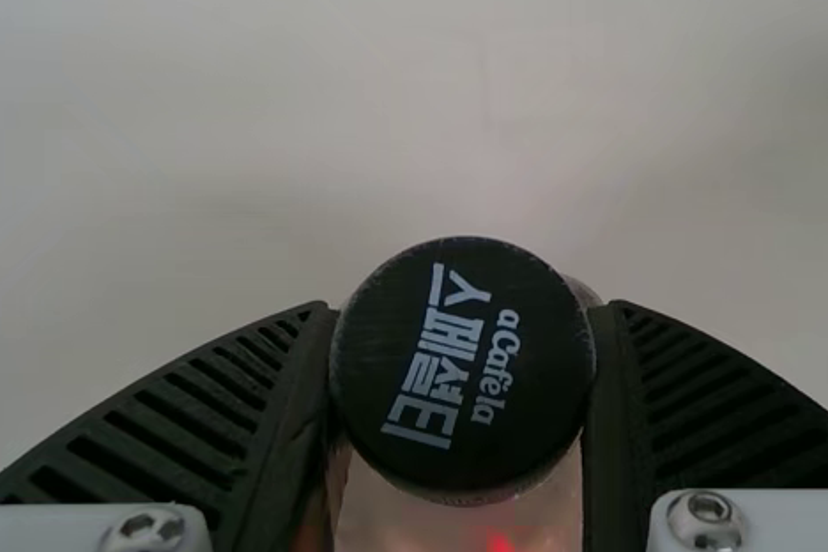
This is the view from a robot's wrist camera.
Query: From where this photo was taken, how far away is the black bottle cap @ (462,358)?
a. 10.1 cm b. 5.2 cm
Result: a
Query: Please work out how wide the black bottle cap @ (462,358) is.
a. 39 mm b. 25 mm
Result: a
